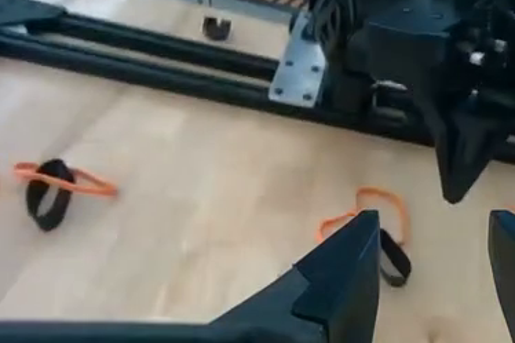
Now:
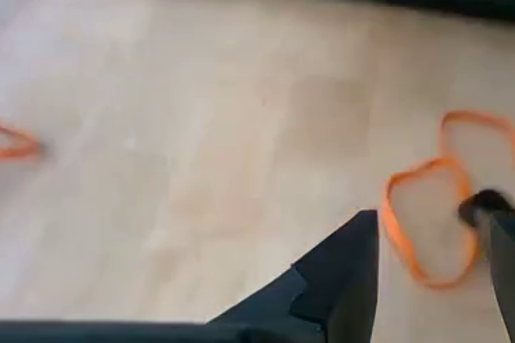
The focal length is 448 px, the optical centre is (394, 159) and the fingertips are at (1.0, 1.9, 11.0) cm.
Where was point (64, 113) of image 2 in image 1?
[128, 174]
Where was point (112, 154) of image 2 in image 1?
[156, 199]
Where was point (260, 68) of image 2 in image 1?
[251, 157]
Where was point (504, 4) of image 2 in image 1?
[400, 130]
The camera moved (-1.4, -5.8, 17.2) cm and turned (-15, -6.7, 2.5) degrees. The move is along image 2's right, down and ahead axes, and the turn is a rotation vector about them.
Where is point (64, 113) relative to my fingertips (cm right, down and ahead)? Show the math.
Match in image 1: (128, 174)
Lens distortion: small
Without the rotation = (128, 174) rotated by (15, 6.7, -2.5) degrees = (188, 68)
Parallax in x = 188 - 64 = 124 px
Pixels from centre = 188 - 394 = -206 px
Depth = (focal length * move right - pixels from centre * move ahead) / parallax = (448 * (-1.4) - (-206) * 17.2) / 124 = (-627.2 - (-3543.2)) / 124 = 2916 / 124 = 23.5 cm
Right of the camera ≈ -17.6 cm
Down from the camera ≈ -2.5 cm
Offset = (right, down, depth) - fingertips = (-17.6, -2.5, 23.5) - (1.0, 1.9, 11.0) = (-18.6, -4.4, 12.5) cm
Between the fingers? no
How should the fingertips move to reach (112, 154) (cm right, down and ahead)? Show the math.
Match in image 1: (156, 199)
Lens distortion: small
Without the rotation = (156, 199) rotated by (15, 6.7, -2.5) degrees = (217, 91)
Parallax in x = 217 - 112 = 105 px
Pixels from centre = 217 - 394 = -177 px
Depth = (focal length * move right - pixels from centre * move ahead) / parallax = (448 * (-1.4) - (-177) * 17.2) / 105 = (-627.2 - (-3044.4)) / 105 = 2417.2 / 105 = 23.0 cm
Right of the camera ≈ -14.7 cm
Down from the camera ≈ -0.3 cm
Offset = (right, down, depth) - fingertips = (-14.7, -0.3, 23.0) - (1.0, 1.9, 11.0) = (-15.7, -2.2, 12.0) cm
Between the fingers? no
